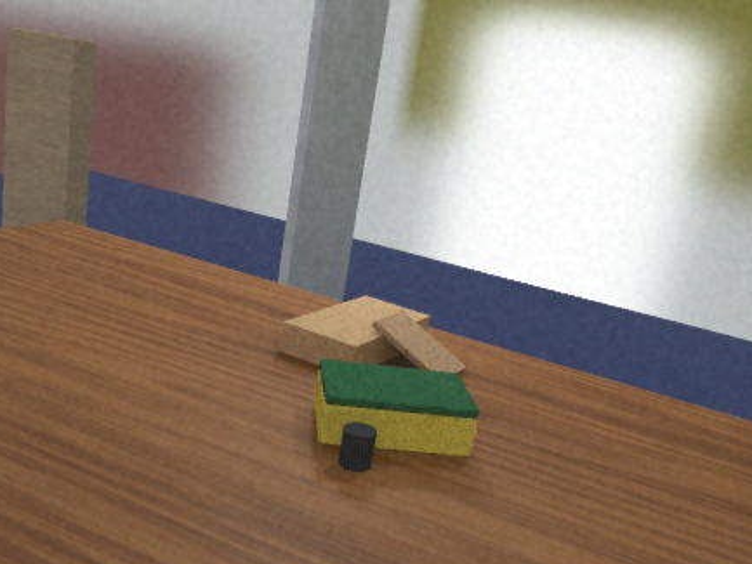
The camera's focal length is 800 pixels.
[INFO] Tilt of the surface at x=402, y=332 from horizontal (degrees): 24
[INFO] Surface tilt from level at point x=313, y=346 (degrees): 90
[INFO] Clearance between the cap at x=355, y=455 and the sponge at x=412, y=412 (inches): 0.4
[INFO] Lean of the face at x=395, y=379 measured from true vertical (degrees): 90
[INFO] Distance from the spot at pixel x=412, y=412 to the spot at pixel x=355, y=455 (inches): 1.9
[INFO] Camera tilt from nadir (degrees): 76
